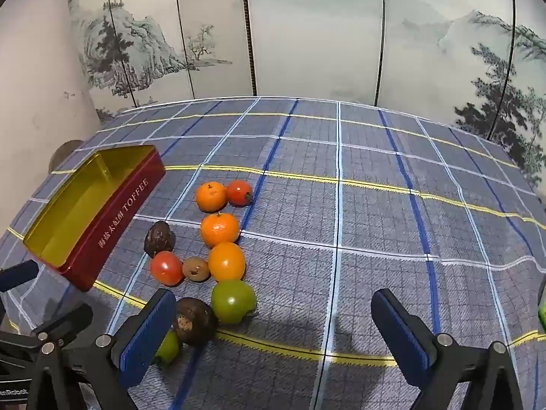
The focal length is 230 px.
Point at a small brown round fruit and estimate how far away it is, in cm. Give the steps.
Position in the image: (196, 270)
Edges: (193, 256), (198, 282)
Size in pixels = √((198 - 193)² + (282 - 256)²) = 26 px
Actual size ≈ 2.4 cm
Distance from the camera = focal length × actual size / size in pixels = 230 × 2.4 / 26 = 21.2 cm
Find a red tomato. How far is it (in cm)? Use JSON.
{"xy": [164, 267], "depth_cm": 19.9}
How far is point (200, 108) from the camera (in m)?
0.548
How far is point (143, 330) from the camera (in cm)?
7.3
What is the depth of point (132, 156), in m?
0.324
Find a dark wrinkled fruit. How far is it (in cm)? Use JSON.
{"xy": [160, 238], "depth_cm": 22.1}
